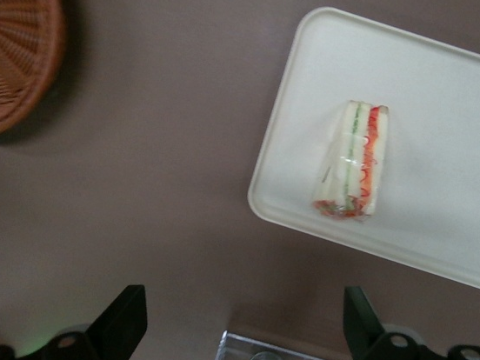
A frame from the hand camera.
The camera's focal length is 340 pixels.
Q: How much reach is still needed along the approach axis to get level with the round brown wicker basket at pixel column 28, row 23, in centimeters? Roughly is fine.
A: 28 centimeters
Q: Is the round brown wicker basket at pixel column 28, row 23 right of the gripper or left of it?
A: left
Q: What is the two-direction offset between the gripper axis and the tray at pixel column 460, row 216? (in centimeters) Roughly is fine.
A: right 25 centimeters, down 3 centimeters
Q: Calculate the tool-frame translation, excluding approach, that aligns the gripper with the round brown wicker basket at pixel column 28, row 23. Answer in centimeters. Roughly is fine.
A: left 28 centimeters, up 20 centimeters
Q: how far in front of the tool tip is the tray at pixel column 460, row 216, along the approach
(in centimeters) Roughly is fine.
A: 25 centimeters
